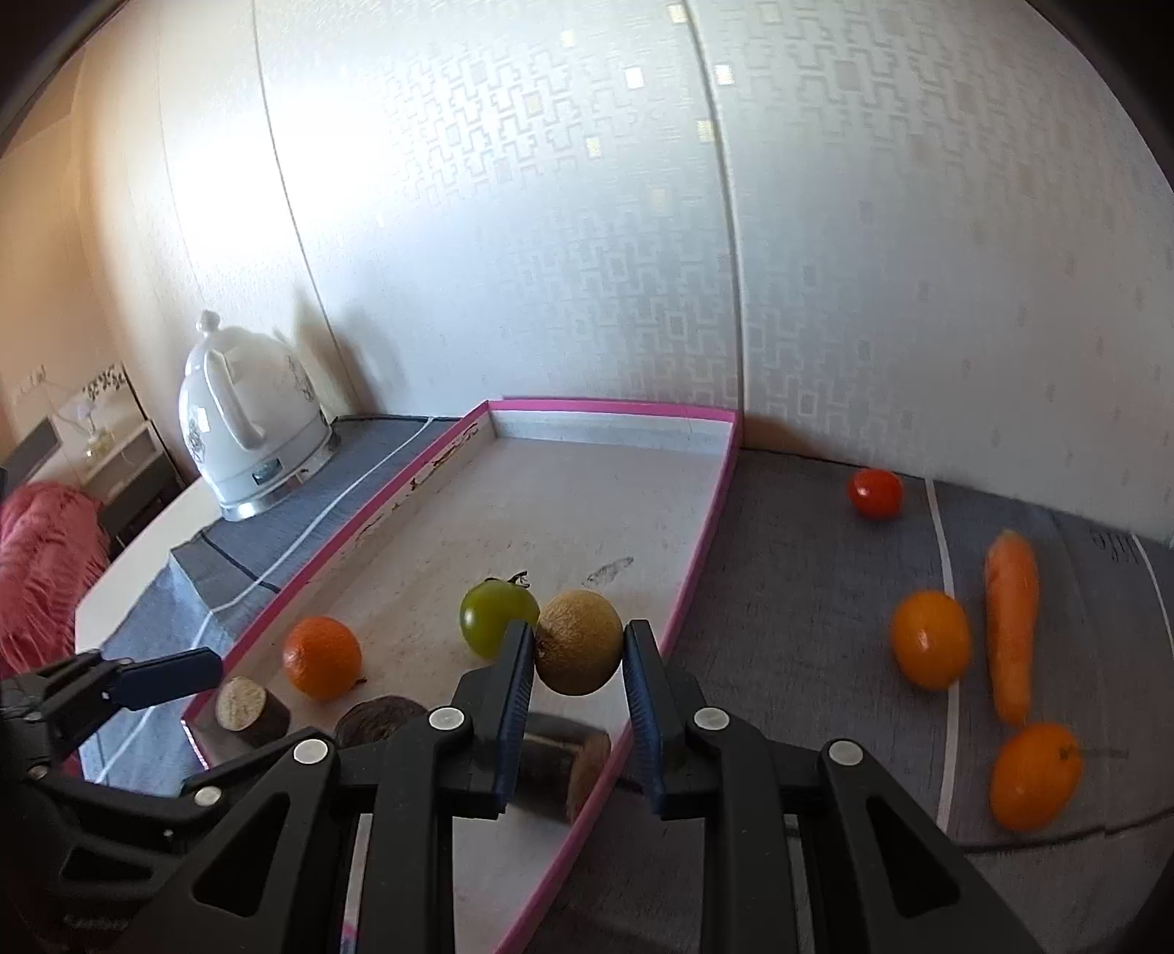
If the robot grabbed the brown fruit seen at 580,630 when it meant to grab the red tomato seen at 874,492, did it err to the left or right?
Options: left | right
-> left
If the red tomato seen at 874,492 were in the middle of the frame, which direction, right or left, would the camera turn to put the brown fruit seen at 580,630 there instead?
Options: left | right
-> left
